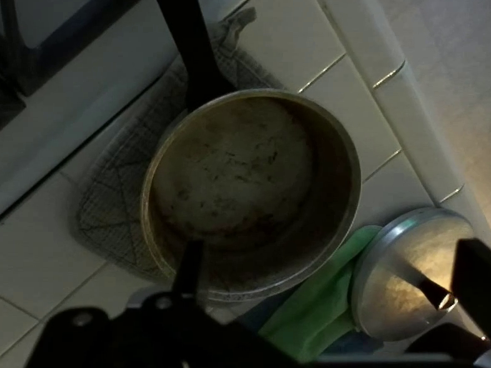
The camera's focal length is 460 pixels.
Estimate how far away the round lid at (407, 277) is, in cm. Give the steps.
Actual size ≈ 14.9 cm
Edges: (390, 341), (426, 207)
Size in pixels = √((426 - 390)² + (341 - 207)²) = 139 px
Depth = focal length · actual size / size in pixels = 460 · 14.9 / 139 = 49.3 cm
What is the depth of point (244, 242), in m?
0.40
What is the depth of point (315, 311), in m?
0.43
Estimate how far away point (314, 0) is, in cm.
34.1
